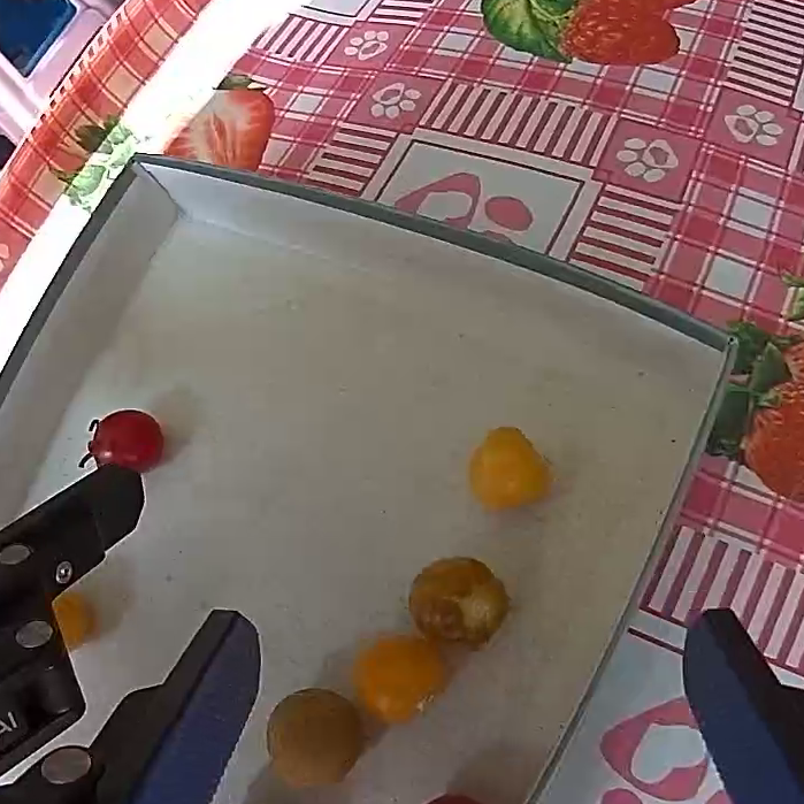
Query: If you subtract the horizontal image position of the brownish-yellow round fruit near (316, 736) from that of the orange fruit near (508, 471), measured from the left edge, is the result positive?
Result: Yes.
Query: Viewed upside down, would the brownish-yellow round fruit near (316, 736) look higher in the photo than the orange fruit near (508, 471)?
Result: Yes.
Query: Between the orange fruit near (508, 471) and the brownish-yellow round fruit near (316, 736), which would min() with key set to pixel x return, the orange fruit near (508, 471) or the brownish-yellow round fruit near (316, 736)?
Result: The brownish-yellow round fruit.
